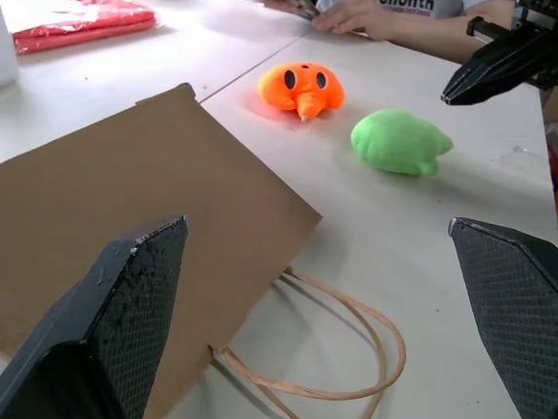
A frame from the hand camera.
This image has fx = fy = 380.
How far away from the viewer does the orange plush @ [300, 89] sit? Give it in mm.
425 mm
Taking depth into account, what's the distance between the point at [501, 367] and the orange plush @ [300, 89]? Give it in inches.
15.2 in
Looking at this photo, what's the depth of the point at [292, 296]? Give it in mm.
259 mm
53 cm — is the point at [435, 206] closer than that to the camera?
yes
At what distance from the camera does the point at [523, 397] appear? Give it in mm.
70 mm
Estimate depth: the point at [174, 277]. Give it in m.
0.091 m
